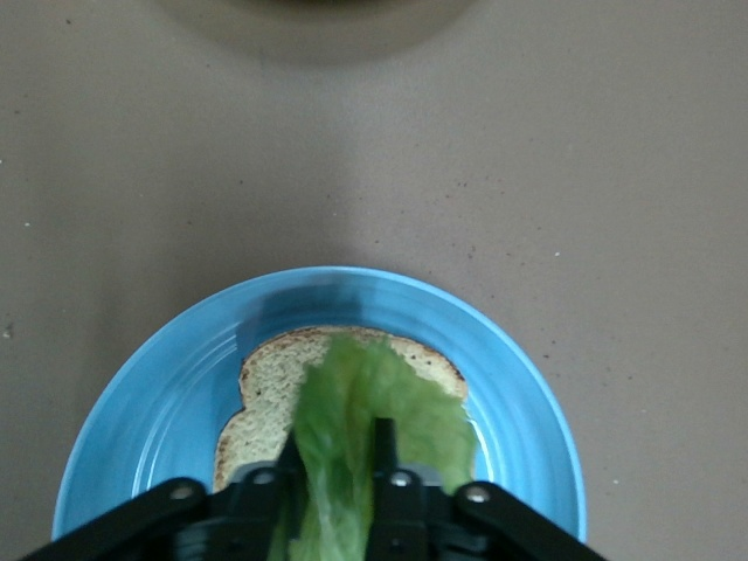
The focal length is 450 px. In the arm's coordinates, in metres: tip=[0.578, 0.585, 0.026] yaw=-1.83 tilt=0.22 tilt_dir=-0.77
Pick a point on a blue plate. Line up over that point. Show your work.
Blue plate: at (153, 399)
Going straight down, the gripper lands at: (346, 446)
Offset right in the image: about -0.072 m
Offset up in the image: about 0.017 m
Image right, in the arm's axes = (cos(yaw), sin(yaw)) = (cos(-1.83), sin(-1.83)) = (-0.256, -0.967)
Image up, in the arm's axes = (-sin(yaw), cos(yaw)) = (0.967, -0.256)
Move = offset right * image right + offset up * image up = -0.072 * (-0.256, -0.967) + 0.017 * (0.967, -0.256) = (0.035, 0.065) m
Target = tip + move = (0.578, 0.585) + (0.035, 0.065) = (0.613, 0.650) m
Distance to move = sqrt(0.035^2 + 0.065^2) = 0.074 m
Lined up already (within 0.02 m)? 0.074 >= 0.02, so no
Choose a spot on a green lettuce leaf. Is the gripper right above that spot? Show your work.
Green lettuce leaf: at (374, 399)
Going straight down, the gripper lands at: (346, 446)
Offset right in the image: about 0.009 m
Offset up in the image: about 0.019 m
Image right, in the arm's axes = (cos(yaw), sin(yaw)) = (cos(-1.83), sin(-1.83)) = (-0.256, -0.967)
Image up, in the arm's axes = (-sin(yaw), cos(yaw)) = (0.967, -0.256)
Move = offset right * image right + offset up * image up = 0.009 * (-0.256, -0.967) + 0.019 * (0.967, -0.256) = (0.016, -0.014) m
Target = tip + move = (0.578, 0.585) + (0.016, -0.014) = (0.594, 0.571) m
Distance to move = sqrt(0.016^2 + (-0.014)^2) = 0.021 m
Lined up (within 0.02 m)? 0.021 >= 0.02, so no
